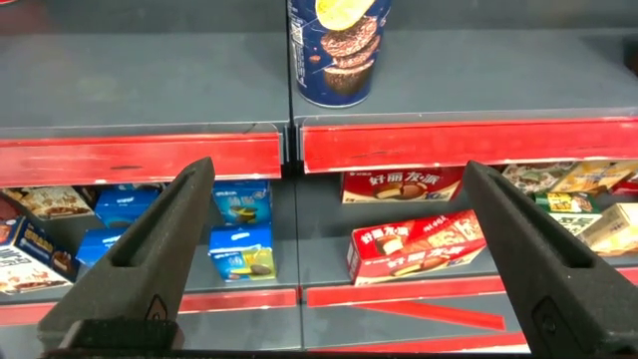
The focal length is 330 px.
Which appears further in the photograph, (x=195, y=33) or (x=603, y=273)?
(x=195, y=33)

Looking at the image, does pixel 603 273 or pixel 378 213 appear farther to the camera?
pixel 378 213

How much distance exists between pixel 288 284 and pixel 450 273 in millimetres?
284

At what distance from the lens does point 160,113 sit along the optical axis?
267 millimetres

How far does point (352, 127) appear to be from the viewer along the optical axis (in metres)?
0.27

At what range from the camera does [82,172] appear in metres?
0.27

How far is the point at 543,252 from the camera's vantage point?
82 mm

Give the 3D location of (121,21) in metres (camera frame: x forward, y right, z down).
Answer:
(0.343, -0.207, -0.165)

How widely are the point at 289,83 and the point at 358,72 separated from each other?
0.07m

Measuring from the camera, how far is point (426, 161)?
283mm

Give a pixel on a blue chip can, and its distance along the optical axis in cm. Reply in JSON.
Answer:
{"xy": [334, 50], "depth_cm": 23.8}

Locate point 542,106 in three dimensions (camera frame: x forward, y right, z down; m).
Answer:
(0.282, 0.196, -0.062)

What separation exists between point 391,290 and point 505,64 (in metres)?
0.40

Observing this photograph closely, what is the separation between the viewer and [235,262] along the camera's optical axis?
505mm

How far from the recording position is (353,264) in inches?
21.02

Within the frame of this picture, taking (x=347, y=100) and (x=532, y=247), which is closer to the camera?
(x=532, y=247)

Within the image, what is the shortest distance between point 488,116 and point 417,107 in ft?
0.20

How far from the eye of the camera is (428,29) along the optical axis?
0.34m
